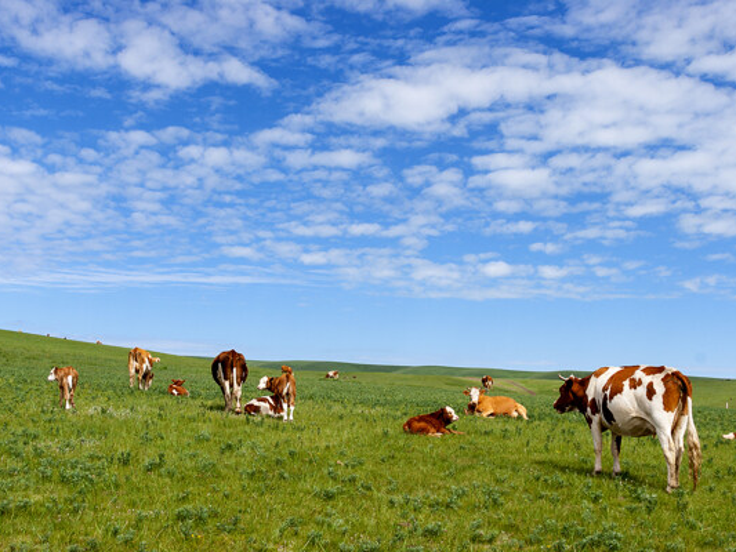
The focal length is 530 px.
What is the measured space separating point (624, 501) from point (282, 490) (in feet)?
23.9

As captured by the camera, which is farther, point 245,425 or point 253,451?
point 245,425

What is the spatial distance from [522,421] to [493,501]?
47.1 feet

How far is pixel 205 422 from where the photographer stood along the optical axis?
1810 centimetres

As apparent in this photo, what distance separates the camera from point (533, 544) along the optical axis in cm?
916

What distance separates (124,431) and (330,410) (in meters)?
10.4

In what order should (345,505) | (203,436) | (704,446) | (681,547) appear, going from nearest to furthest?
(681,547)
(345,505)
(203,436)
(704,446)

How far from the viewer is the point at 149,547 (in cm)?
834

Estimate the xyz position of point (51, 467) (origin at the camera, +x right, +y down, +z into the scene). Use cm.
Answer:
(-724, 439, 1196)

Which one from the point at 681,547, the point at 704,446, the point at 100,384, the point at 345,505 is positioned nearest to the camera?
the point at 681,547

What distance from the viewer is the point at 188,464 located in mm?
12530

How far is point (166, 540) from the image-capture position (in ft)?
28.1

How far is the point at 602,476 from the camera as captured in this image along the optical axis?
13524mm

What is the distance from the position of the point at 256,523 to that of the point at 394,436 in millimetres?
9053

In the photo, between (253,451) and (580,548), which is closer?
(580,548)

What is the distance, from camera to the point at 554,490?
1219cm

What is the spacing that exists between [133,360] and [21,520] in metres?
24.1

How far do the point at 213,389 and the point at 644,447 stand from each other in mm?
24538

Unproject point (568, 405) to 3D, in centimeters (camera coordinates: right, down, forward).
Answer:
(602, 390, 1616)

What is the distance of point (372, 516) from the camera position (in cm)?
999

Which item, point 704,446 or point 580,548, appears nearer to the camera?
point 580,548

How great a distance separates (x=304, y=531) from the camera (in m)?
9.17

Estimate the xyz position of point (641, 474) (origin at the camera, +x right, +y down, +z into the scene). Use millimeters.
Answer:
(7086, 5157, 13987)
